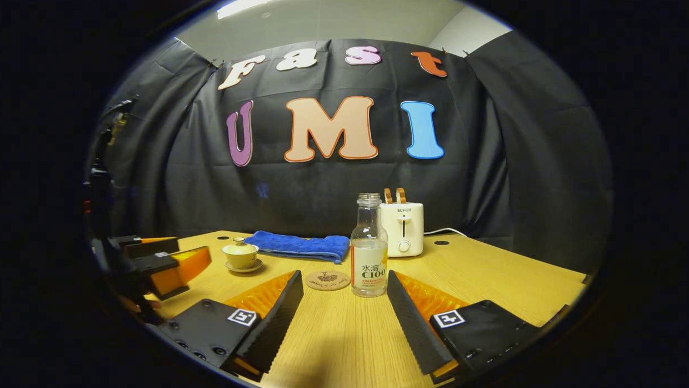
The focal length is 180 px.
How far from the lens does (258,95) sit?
66.2 cm

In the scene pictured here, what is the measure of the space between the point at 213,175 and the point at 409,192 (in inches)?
36.53

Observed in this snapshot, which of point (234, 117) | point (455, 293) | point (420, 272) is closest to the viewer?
point (455, 293)

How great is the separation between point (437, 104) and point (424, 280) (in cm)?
80.3

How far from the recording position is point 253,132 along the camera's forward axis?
2.207 ft

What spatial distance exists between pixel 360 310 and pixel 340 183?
524 millimetres

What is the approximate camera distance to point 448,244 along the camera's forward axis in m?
0.544

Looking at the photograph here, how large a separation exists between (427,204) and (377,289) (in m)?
0.510

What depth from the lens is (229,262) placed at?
0.335m

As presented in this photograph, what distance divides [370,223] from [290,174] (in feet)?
1.667

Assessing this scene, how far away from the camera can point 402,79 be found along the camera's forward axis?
646mm

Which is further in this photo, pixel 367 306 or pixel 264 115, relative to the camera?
pixel 264 115

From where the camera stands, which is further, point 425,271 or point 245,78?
point 245,78

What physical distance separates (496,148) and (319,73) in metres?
0.935

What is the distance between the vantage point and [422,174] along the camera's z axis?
65.8cm

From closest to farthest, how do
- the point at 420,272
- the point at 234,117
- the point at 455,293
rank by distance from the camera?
the point at 455,293 < the point at 420,272 < the point at 234,117

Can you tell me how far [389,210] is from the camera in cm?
46.6

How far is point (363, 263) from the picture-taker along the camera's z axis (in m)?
0.260

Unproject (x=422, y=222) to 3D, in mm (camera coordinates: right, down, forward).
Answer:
(214, 87, 448)

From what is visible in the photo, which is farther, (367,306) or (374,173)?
(374,173)

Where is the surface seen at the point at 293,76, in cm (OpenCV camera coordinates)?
(-25.0, -64.1, 65.7)

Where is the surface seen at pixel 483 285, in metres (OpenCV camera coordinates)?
(0.275, 0.205, 0.226)

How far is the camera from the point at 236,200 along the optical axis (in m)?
0.716
